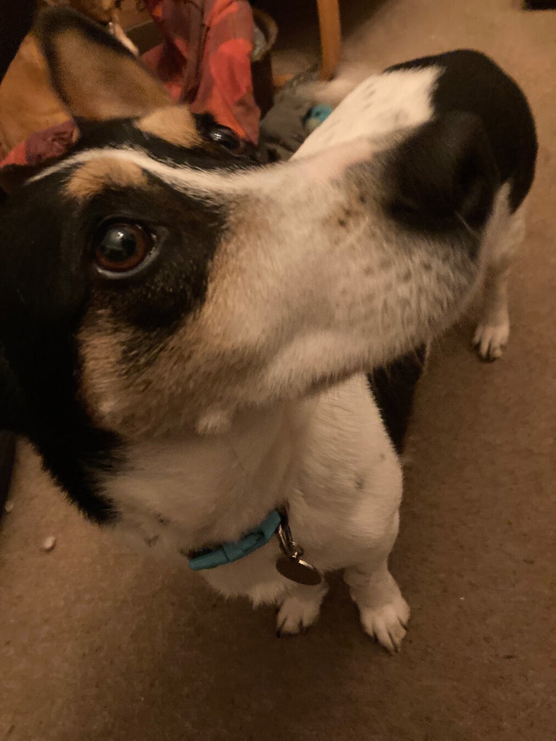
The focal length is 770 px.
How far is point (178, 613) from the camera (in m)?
0.60
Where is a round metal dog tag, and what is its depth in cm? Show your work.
Pixel: (298, 571)
Endpoints: (276, 561), (319, 581)
Span in the image = sqrt((319 - 276)**2 + (581 - 561)**2) = 47 px
Physical span ~ 2.7 cm
Distance from the camera = focal length * physical span / span in the image = 770 * 2.7 / 47 = 44.2 cm
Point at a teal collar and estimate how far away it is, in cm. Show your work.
Pixel: (237, 545)
Endpoints: (191, 568), (281, 521)
Span in the image = sqrt((281 - 191)**2 + (568 - 521)**2) = 102 px
Physical span ~ 5.5 cm
Distance from the camera = focal length * physical span / span in the image = 770 * 5.5 / 102 = 41.5 cm
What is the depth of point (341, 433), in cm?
43.0
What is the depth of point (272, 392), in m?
0.33
